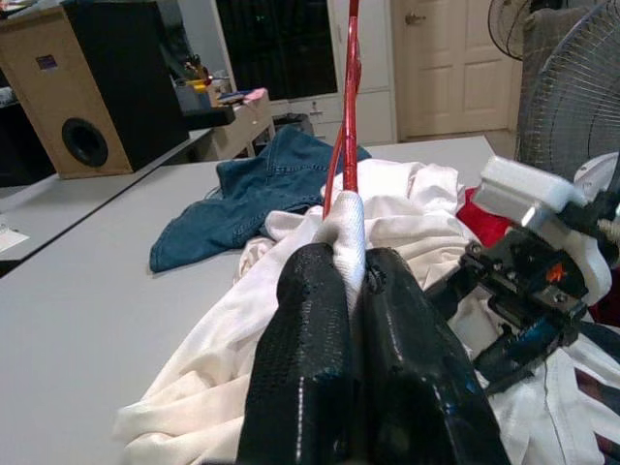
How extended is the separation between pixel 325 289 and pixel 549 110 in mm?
827

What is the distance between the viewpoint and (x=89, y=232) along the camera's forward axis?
2.146ft

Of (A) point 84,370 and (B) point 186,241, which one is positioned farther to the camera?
(B) point 186,241

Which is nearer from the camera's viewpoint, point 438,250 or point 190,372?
point 190,372

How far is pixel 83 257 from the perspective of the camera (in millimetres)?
578

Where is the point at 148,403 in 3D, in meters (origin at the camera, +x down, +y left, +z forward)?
(0.106, 0.102, 0.243)

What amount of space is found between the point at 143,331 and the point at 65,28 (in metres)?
0.688

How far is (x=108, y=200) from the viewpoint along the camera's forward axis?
772 millimetres

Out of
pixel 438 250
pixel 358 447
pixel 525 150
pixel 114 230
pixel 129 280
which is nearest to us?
pixel 358 447

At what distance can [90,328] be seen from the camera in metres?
0.425

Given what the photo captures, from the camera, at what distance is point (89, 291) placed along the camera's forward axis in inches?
19.37

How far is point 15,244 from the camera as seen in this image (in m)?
0.651

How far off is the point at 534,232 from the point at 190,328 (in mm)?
326

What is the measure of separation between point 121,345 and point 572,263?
15.46 inches

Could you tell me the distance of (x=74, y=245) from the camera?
619 mm

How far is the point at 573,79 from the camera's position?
666 millimetres

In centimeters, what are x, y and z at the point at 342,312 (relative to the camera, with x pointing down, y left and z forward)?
(1.3, -0.5, 6.6)

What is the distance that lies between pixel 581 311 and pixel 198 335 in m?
0.243

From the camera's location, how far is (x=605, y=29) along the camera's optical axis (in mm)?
610

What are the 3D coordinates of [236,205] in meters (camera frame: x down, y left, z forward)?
(-0.040, 0.111, 0.579)

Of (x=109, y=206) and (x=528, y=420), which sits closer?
(x=528, y=420)

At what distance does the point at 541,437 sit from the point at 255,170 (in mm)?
509

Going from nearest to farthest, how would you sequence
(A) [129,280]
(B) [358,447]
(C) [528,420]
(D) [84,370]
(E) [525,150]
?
1. (B) [358,447]
2. (C) [528,420]
3. (D) [84,370]
4. (A) [129,280]
5. (E) [525,150]
